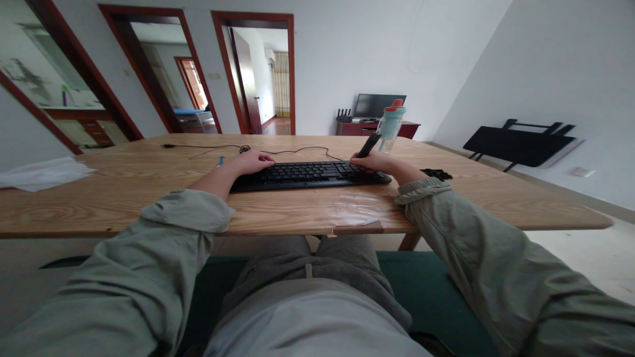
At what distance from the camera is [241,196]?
34.7cm

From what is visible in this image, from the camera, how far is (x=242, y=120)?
2504mm

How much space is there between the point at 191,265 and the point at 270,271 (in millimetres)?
249

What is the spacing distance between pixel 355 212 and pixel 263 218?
0.174 metres

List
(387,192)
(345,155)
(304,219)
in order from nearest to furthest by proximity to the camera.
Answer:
(304,219) → (387,192) → (345,155)

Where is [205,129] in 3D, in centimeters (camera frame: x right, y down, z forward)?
(-338.0, -197.3, 457.0)

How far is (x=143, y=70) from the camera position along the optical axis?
1.780 meters

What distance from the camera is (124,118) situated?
1.888 meters

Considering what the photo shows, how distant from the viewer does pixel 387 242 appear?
78.1 centimetres

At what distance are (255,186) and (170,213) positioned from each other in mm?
183

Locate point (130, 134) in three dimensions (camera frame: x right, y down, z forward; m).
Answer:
(-2.539, -0.781, 1.995)

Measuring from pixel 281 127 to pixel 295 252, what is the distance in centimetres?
569.7

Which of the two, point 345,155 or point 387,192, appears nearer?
point 387,192

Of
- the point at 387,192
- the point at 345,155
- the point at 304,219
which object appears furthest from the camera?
the point at 345,155

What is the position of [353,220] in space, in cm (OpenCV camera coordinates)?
(6.3, 9.9, 30.0)

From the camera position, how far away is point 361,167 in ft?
1.430

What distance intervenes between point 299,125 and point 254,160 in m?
2.405

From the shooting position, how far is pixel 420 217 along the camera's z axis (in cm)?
28.2

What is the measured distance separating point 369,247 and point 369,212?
30.1 cm

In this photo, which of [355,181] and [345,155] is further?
[345,155]

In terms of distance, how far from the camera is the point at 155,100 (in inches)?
83.47

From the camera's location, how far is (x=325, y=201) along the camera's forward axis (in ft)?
1.143
